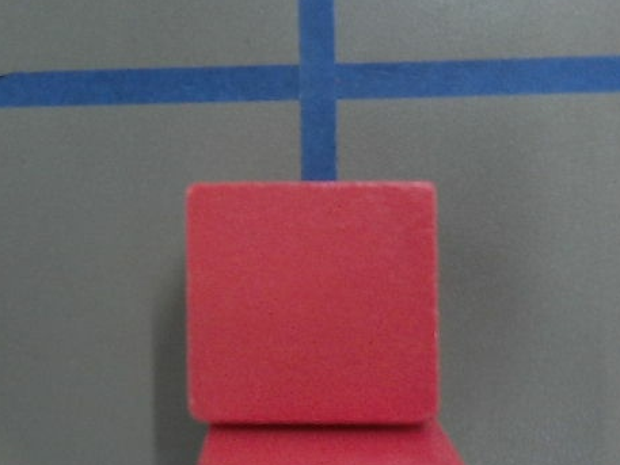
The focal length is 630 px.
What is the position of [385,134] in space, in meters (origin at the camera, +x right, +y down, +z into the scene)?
(0.021, -0.027, 0.178)

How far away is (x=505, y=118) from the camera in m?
0.179

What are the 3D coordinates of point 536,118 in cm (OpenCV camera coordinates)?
(6.3, -3.2, 17.9)

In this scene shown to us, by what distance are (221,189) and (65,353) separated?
3.30 inches

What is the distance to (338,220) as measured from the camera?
0.427ft

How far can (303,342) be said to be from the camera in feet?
0.424

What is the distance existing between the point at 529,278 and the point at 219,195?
9.6 cm

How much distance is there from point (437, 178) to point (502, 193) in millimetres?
18

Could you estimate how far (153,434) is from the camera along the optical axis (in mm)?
177

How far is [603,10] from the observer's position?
0.587 feet

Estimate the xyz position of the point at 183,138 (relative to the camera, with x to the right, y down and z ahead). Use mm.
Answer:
(-36, -27, 178)

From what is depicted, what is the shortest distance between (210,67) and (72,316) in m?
0.082

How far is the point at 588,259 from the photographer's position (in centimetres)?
17.9

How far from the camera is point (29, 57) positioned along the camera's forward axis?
0.178 metres

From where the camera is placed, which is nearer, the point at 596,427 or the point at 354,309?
the point at 354,309

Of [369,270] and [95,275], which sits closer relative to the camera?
[369,270]

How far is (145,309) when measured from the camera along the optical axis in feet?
0.583

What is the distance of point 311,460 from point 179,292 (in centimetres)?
7.3

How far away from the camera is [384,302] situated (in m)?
0.130

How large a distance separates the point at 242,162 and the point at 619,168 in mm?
105

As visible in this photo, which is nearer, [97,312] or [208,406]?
[208,406]
